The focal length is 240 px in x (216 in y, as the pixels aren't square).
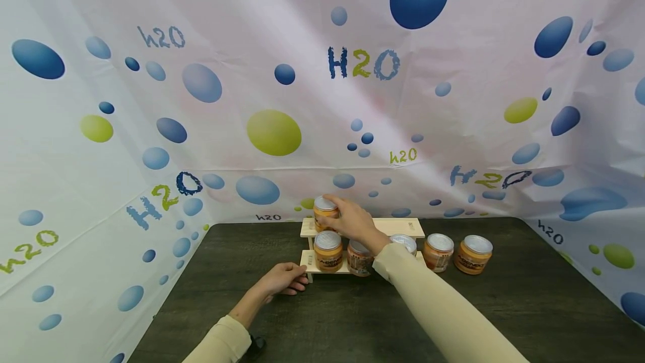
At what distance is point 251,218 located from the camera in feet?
2.52

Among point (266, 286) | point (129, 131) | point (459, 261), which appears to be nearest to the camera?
point (266, 286)

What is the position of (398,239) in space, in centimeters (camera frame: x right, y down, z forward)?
(16.3, 14.1, 51.3)

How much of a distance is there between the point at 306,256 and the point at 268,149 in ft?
1.01

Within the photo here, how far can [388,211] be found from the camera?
28.86 inches

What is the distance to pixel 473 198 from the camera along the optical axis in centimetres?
69.5

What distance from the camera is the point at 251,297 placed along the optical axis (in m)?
0.44

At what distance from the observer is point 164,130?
1.800 feet

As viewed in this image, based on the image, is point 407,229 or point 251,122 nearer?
point 251,122

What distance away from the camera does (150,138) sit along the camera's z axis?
1.801 ft

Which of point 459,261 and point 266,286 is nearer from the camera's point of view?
point 266,286

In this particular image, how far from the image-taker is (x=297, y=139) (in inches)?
21.32

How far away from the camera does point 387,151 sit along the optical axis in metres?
0.56

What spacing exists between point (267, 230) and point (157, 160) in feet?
1.21

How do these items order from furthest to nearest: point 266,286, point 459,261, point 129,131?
point 459,261
point 129,131
point 266,286

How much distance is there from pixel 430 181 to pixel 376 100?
0.30 m

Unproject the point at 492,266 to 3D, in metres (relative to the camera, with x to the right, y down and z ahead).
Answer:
(0.432, 0.244, 0.608)

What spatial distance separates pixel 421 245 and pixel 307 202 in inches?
13.09

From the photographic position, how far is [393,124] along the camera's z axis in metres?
0.54

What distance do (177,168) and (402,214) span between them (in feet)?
2.16

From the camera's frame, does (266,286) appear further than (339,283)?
No

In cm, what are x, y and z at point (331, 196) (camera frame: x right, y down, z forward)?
(1.9, 3.8, 53.0)

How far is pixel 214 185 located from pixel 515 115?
0.73 metres
